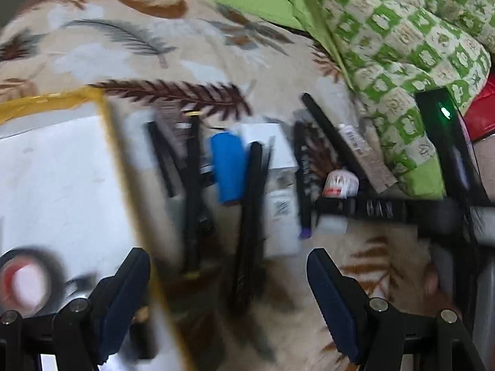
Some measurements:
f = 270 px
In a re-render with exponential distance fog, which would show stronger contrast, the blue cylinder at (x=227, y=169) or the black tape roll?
The black tape roll

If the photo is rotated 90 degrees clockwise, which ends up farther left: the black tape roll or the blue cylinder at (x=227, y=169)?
The black tape roll

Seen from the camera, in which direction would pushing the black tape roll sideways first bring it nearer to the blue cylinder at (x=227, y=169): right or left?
Right

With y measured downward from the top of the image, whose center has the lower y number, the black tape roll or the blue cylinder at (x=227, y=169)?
The blue cylinder

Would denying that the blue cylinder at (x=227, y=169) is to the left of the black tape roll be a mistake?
No

